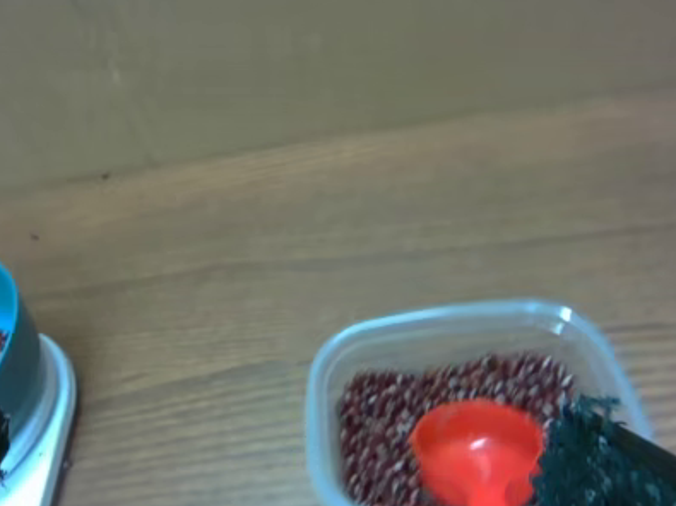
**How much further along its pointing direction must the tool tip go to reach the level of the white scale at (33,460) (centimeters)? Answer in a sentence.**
Counting only the direction the gripper points, the white scale at (33,460) is ahead of the jaw tips by 19.3 cm.

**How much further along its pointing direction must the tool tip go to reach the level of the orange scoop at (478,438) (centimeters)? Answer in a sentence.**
Counting only the direction the gripper points, the orange scoop at (478,438) is ahead of the jaw tips by 16.0 cm.

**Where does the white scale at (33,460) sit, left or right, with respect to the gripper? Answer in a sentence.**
With respect to the fingers, the white scale at (33,460) is located on the left.

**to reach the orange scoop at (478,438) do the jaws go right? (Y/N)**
Y.

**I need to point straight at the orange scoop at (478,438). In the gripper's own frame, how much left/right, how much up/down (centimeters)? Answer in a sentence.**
Aligning the claw with the orange scoop at (478,438) in the tool frame takes 10.8 cm to the right and 16.3 cm down.

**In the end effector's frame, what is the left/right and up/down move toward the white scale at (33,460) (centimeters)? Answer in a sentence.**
Aligning the claw with the white scale at (33,460) in the gripper frame takes 16.4 cm to the left and 21.9 cm down.

